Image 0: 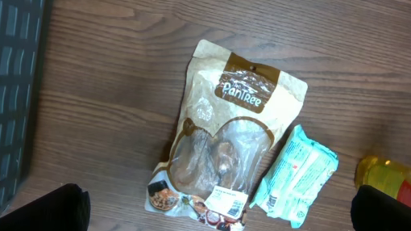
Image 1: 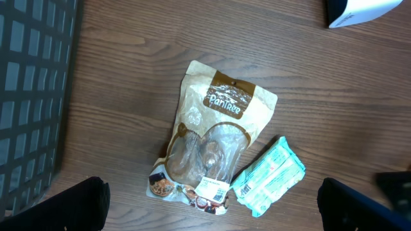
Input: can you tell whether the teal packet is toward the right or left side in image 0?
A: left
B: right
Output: B
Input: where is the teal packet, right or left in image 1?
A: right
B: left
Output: A
